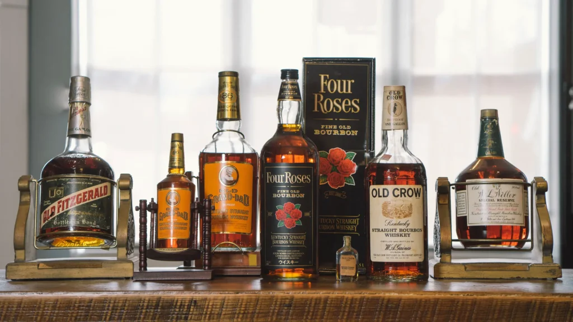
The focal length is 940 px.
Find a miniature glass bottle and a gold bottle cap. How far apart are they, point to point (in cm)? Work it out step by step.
Miniature glass bottle: at (347, 262), depth ~ 164.8 cm
Gold bottle cap: at (229, 96), depth ~ 176.9 cm
Gap across the image ~ 36.8 cm
Depth gap = 176.9 - 164.8 = 12.1 cm
Distance = sqrt(gap across the image**2 + depth gap**2) = sqrt(36.8**2 + 12.1**2) = 38.7 cm
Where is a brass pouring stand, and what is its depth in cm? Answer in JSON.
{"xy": [495, 269], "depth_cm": 168.8}
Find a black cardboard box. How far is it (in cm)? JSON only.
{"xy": [340, 147], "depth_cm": 179.6}
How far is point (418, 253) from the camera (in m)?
1.655
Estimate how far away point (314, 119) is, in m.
1.804
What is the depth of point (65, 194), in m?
1.684
